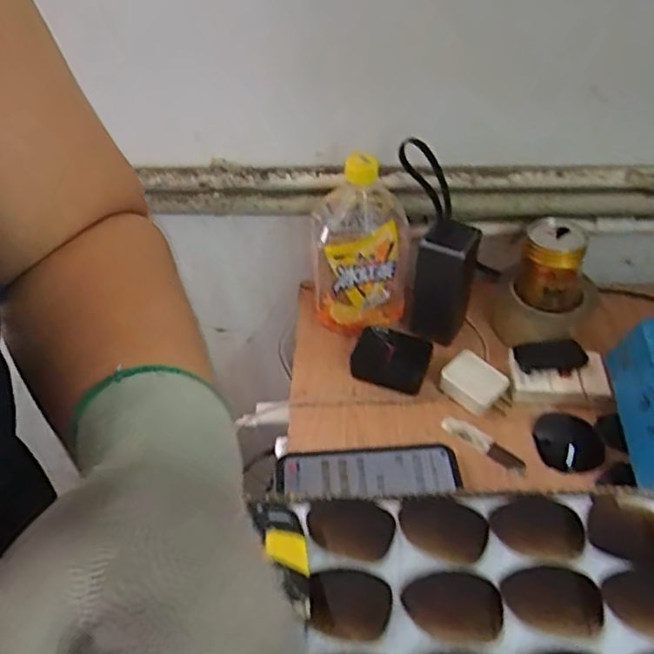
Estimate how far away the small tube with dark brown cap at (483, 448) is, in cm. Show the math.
Endpoints: (443, 418), (525, 469)
Real span ≈ 9.1 cm
Span in the image = √((525 − 443)² + (469 − 418)²) = 97 px
Focal length ≈ 660 px
Distance = focal length × real span ÷ span in the image = 660 × 9.1 ÷ 97 = 61.9 cm
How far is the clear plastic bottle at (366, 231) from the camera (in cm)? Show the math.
Endpoints: (351, 153), (361, 331)
Real span ≈ 18.2 cm
Span in the image = √((361 − 351)² + (331 − 153)²) = 178 px
Distance = focal length × real span ÷ span in the image = 660 × 18.2 ÷ 178 = 67.5 cm
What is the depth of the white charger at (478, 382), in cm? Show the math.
Endpoints: (447, 364), (497, 400)
Real span ≈ 6.2 cm
Span in the image = √((497 − 447)² + (400 − 364)²) = 62 px
Distance = focal length × real span ÷ span in the image = 660 × 6.2 ÷ 62 = 66.0 cm
